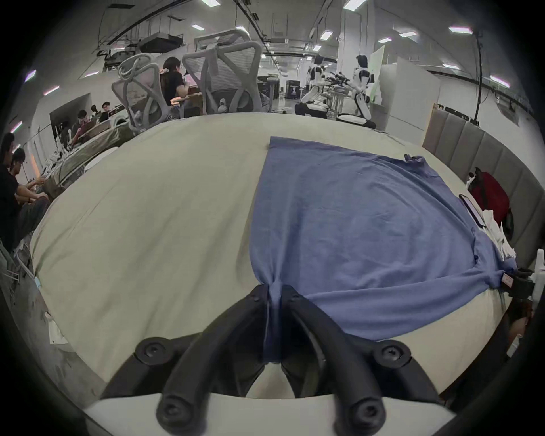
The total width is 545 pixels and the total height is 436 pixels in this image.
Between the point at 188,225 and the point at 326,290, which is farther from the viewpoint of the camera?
the point at 188,225

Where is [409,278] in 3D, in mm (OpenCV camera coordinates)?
(158, 69, 135)

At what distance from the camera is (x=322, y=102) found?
9.909 ft

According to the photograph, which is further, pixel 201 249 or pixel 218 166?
pixel 218 166

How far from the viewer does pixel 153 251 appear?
0.155 metres

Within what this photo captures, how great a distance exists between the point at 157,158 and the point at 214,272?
405 millimetres

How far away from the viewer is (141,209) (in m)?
0.207

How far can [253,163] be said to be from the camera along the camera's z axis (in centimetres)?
31.6

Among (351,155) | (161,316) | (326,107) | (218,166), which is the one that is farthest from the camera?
(326,107)

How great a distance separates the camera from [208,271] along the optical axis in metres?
0.146

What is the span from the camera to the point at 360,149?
447mm

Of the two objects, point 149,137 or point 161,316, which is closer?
point 161,316

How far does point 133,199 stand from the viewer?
0.738 ft

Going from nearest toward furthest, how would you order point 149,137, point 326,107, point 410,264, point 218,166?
point 410,264, point 218,166, point 149,137, point 326,107

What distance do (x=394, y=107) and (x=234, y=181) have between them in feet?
10.651

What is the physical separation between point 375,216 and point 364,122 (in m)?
2.823

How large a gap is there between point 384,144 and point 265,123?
52.9cm

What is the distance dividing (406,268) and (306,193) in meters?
0.174

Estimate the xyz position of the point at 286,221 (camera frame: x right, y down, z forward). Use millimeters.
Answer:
(16, 4, 193)

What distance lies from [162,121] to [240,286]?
1586 millimetres

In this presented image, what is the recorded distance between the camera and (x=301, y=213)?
0.682 feet

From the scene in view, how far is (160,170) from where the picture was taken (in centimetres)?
30.3

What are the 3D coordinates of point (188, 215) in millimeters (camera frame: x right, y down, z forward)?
(-116, -5, 202)
